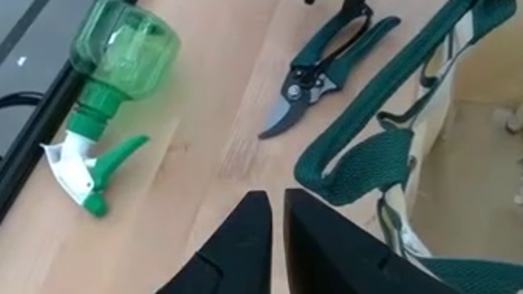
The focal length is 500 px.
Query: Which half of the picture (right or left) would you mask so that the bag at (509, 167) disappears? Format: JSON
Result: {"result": "right"}
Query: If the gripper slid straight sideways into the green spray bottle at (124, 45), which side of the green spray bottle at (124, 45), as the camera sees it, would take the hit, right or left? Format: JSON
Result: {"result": "right"}
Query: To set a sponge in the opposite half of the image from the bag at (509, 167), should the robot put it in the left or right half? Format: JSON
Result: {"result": "left"}
